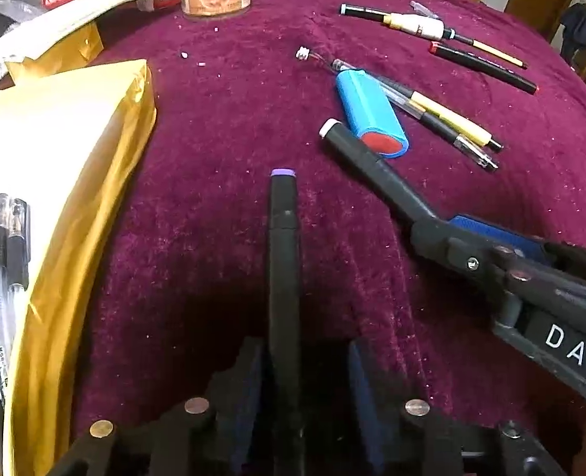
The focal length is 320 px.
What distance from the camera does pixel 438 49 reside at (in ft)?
0.91

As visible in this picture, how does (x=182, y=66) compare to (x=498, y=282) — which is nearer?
(x=498, y=282)

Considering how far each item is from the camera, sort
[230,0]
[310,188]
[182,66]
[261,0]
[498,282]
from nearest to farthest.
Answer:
[498,282] < [310,188] < [182,66] < [230,0] < [261,0]

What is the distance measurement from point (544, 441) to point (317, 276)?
0.15m

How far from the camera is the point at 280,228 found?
0.14 meters

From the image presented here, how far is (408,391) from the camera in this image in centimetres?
8.0

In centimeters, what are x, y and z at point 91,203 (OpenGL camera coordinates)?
(-8.8, 1.7, -12.2)

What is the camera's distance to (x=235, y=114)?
0.20 metres

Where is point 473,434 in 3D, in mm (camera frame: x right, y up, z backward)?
(44, -48, -59)

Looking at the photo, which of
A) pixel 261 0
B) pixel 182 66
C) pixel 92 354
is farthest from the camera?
pixel 261 0

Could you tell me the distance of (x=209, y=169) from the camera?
0.569ft

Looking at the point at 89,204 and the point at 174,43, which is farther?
the point at 174,43

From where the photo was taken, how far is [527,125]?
0.781 ft

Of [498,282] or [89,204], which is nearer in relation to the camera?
[498,282]

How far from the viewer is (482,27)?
1.307ft

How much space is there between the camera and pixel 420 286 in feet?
0.47

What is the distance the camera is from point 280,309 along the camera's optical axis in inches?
4.80

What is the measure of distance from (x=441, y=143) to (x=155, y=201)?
0.19 metres

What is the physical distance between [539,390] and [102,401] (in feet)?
0.69

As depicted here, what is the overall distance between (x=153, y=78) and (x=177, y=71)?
0.82 inches

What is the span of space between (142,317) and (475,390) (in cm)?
15.4

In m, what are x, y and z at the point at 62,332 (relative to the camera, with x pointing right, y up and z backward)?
(-0.088, -0.034, -0.096)

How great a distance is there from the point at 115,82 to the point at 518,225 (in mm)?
264
